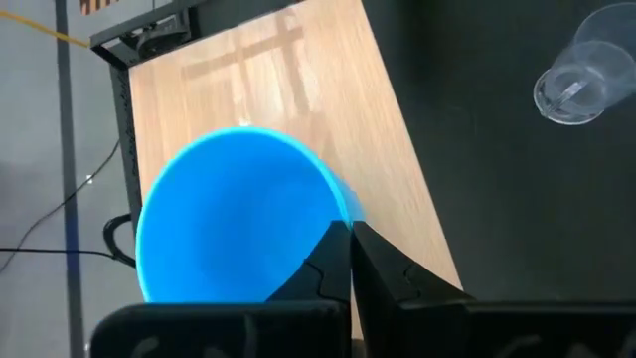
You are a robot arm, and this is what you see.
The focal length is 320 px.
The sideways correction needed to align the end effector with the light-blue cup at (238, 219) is 0.052 m left.
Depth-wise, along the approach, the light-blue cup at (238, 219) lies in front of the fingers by 0.051 m.
